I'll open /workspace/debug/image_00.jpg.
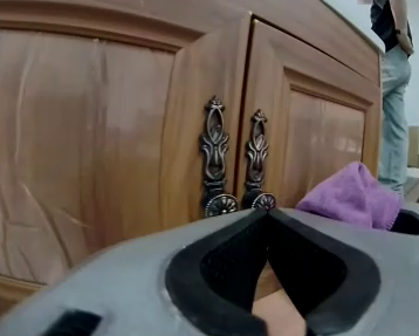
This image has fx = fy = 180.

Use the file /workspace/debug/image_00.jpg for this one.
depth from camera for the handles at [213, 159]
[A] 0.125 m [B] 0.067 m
[A] 0.125 m
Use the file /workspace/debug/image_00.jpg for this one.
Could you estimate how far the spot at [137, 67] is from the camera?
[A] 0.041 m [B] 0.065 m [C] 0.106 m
[C] 0.106 m
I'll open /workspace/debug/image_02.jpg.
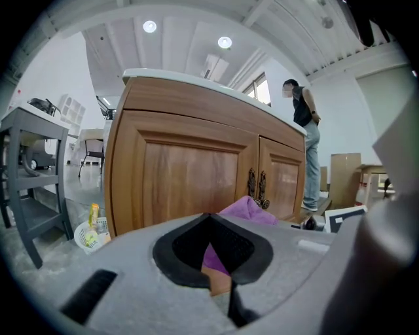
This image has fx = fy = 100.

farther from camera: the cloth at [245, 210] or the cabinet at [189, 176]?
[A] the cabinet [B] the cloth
[A] the cabinet
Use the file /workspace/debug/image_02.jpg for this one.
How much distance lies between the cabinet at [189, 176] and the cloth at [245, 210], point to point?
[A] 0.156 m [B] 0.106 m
[B] 0.106 m
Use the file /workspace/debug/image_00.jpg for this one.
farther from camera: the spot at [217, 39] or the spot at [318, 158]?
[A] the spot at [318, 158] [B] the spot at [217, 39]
[A] the spot at [318, 158]
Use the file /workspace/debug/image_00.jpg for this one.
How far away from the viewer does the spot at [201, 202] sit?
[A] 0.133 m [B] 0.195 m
[A] 0.133 m
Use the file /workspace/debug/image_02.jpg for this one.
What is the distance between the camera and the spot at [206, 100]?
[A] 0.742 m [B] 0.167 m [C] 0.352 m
[B] 0.167 m
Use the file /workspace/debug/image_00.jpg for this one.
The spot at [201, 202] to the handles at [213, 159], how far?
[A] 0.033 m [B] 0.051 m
[A] 0.033 m
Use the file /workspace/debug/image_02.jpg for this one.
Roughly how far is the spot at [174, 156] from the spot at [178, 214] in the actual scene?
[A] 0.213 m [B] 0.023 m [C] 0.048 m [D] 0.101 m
[D] 0.101 m
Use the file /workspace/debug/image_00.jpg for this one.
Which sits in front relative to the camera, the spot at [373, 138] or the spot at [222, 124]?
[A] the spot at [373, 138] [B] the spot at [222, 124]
[B] the spot at [222, 124]
